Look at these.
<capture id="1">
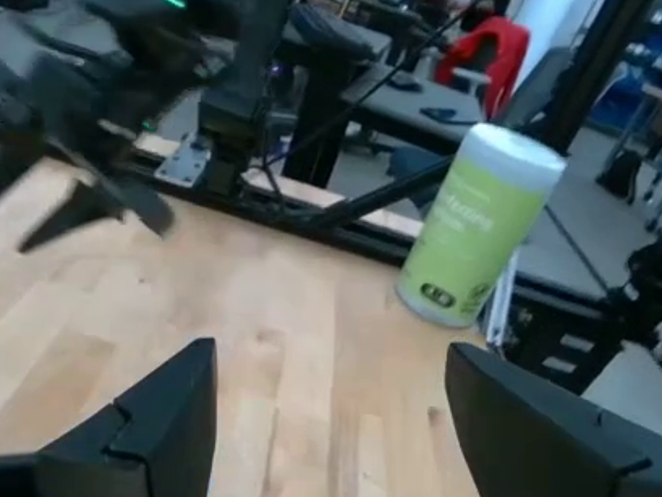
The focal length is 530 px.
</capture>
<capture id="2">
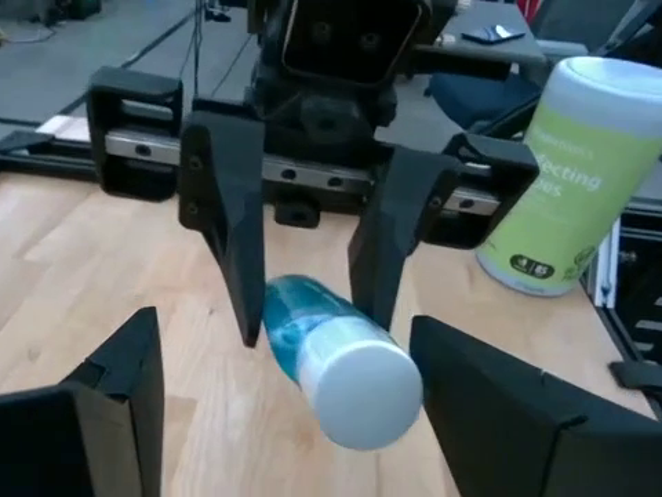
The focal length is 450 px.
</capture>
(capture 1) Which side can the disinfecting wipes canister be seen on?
right
